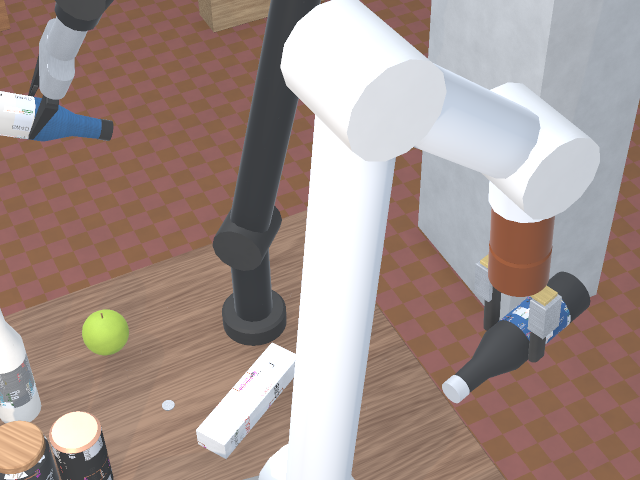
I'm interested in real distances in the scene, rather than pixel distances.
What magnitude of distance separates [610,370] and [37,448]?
1590 mm

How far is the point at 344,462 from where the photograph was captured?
1336 mm

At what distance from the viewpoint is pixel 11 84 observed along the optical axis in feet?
11.523

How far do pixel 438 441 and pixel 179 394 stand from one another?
37.6cm

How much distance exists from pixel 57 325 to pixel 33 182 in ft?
4.938

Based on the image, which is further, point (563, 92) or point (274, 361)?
point (563, 92)

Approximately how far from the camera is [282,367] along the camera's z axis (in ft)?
5.419

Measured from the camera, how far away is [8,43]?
3.669m

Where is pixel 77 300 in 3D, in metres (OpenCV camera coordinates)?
(-0.378, 0.094, 1.798)

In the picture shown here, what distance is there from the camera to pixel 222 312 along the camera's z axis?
5.683ft

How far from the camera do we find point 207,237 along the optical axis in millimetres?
3018

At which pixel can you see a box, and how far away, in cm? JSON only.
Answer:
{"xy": [247, 401], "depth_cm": 160.9}

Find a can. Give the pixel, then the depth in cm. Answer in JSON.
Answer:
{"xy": [80, 447], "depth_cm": 145.0}

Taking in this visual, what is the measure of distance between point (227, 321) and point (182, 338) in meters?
0.078

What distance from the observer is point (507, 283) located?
1.335 metres

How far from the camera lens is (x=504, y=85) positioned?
123.2 cm

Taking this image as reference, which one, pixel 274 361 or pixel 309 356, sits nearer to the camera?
pixel 309 356

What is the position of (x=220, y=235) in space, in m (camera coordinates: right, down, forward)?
(-0.137, -0.006, 1.587)
